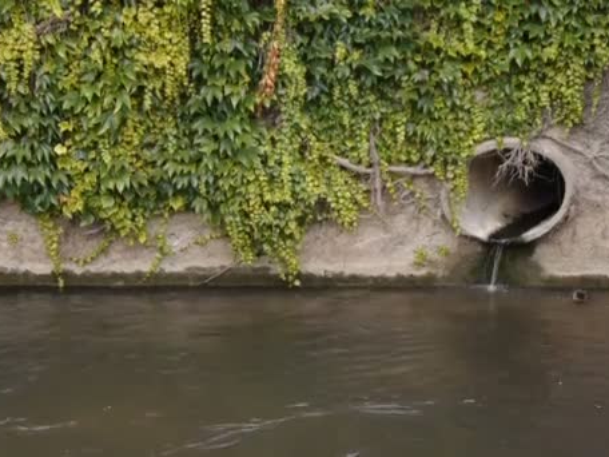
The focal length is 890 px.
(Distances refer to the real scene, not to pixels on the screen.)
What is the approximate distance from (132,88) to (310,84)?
1.58m

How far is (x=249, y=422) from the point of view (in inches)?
238

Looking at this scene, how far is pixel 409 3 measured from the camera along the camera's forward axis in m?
7.83

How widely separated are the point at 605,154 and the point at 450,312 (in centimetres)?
211

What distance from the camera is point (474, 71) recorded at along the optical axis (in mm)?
8060

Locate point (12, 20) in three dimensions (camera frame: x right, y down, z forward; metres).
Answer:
(-2.52, -1.80, 7.61)

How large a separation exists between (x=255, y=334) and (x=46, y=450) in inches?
90.1

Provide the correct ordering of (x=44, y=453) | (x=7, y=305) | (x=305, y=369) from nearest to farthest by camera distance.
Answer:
(x=44, y=453), (x=305, y=369), (x=7, y=305)

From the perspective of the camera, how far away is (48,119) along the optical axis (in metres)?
7.83

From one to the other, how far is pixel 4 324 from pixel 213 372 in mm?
2098

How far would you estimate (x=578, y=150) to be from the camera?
328 inches

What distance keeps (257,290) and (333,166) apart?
4.60ft

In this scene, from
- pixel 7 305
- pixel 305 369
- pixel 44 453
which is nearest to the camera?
pixel 44 453

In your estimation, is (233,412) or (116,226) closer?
(233,412)

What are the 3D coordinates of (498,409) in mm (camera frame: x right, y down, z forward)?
(1362, 1269, 6251)

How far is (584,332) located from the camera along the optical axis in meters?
7.54

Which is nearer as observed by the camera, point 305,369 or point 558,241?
point 305,369

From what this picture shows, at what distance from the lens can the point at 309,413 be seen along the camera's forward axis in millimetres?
6186

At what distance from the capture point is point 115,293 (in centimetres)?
839

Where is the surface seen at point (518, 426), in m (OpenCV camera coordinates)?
(1.45, 1.34, 6.02)

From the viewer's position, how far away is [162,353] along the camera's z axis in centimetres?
713

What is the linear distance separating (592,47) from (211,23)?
3403 millimetres
